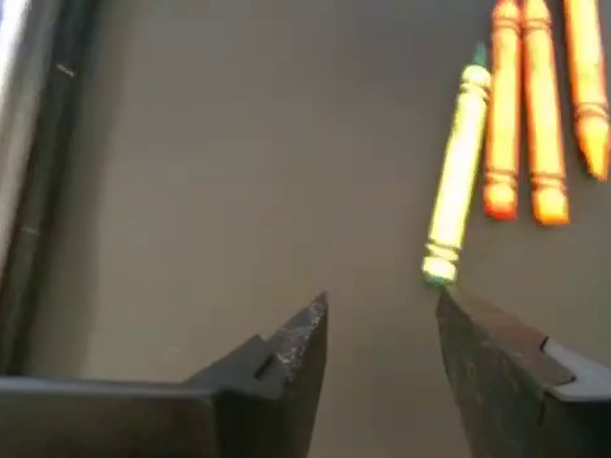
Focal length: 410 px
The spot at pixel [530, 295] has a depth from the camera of 0.124m.
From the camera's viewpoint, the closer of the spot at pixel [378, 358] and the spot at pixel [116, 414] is the spot at pixel [116, 414].
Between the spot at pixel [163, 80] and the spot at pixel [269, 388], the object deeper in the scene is the spot at pixel [163, 80].
